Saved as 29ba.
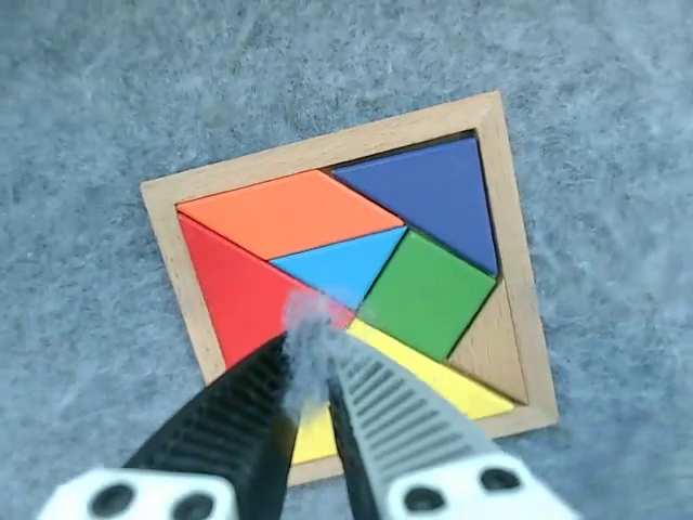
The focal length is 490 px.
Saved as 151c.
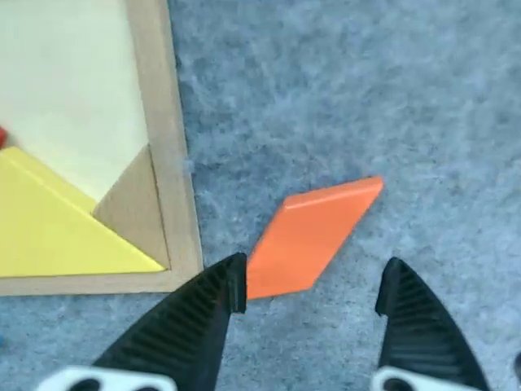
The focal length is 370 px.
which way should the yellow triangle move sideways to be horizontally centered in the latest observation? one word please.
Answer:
right
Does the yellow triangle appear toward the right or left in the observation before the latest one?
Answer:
right
